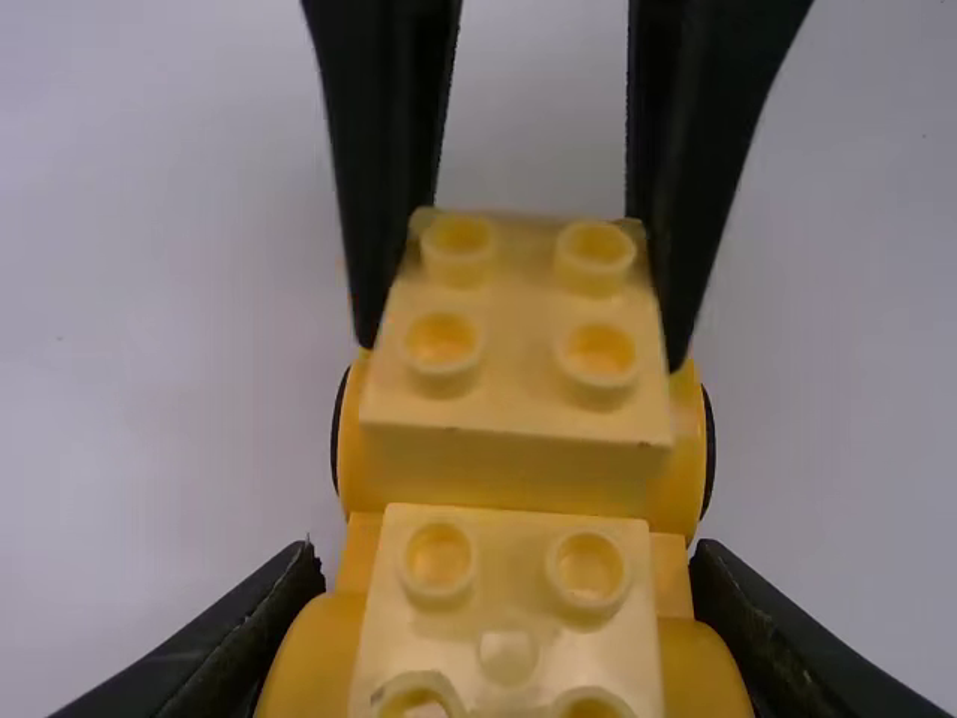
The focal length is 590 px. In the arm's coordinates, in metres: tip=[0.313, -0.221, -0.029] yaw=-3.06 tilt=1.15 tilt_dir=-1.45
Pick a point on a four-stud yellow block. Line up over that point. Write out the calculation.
Four-stud yellow block: pixel (512, 614)
Going straight down, the gripper lands at: (494, 576)
Gap right in the picture: about 0.004 m
Gap up in the picture: about -0.013 m
Picture right, in the arm's axes = (cos(yaw), sin(yaw)) = (cos(-3.06), sin(-3.06)) = (-0.997, -0.082)
Picture up, in the arm's axes = (-sin(yaw), cos(yaw)) = (0.082, -0.997)
Move = gap right * picture right + gap up * picture up = 0.004 * (-0.997, -0.082) + (-0.013) * (0.082, -0.997) = (-0.005, 0.013) m
Goal = tip + move = (0.313, -0.221) + (-0.005, 0.013) = (0.308, -0.208) m
Length of the move = sqrt((-0.005)^2 + 0.013^2) = 0.014 m
Lined up already (within 0.02 m)? 0.014 < 0.02, so yes
